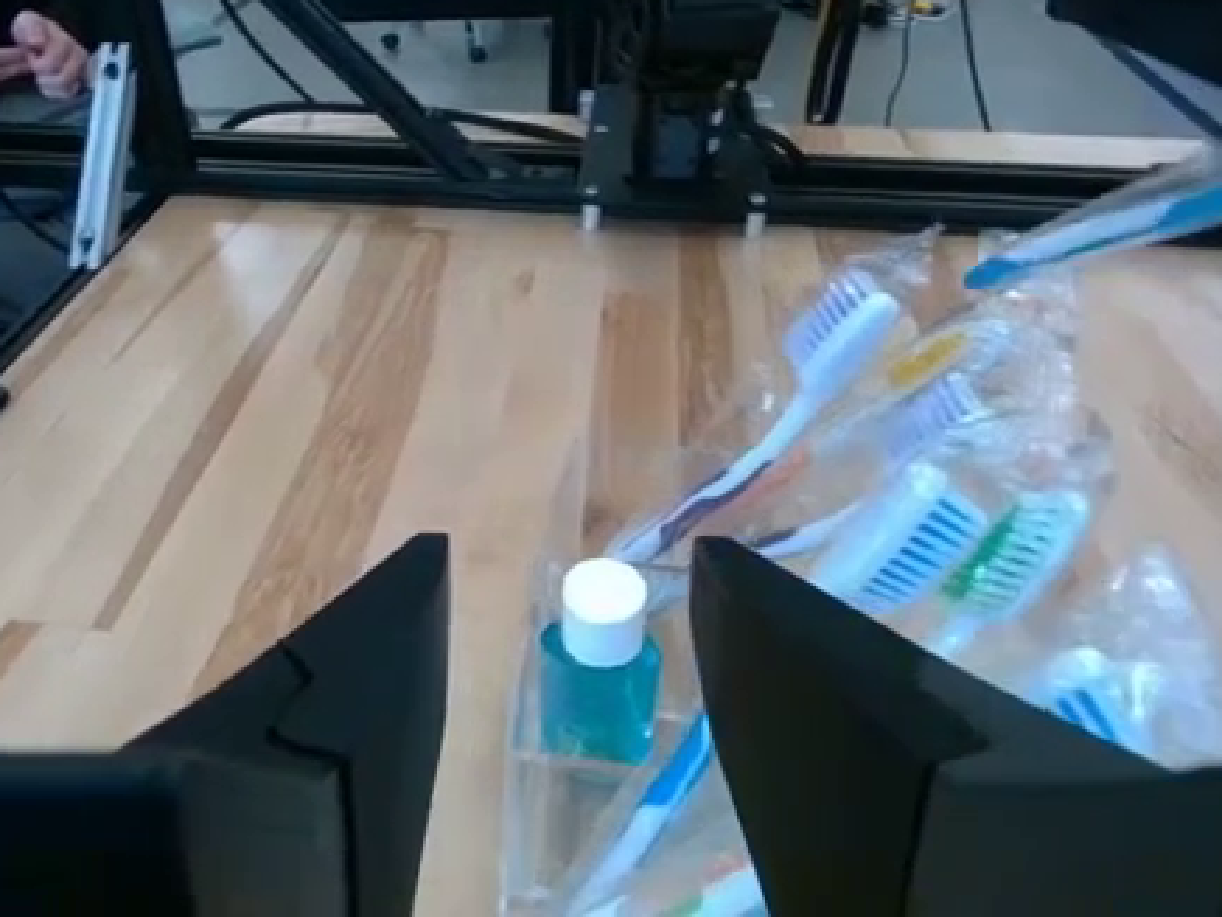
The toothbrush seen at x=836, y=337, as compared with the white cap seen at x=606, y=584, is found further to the right in the image.
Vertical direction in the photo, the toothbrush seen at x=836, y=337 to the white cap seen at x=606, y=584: down.
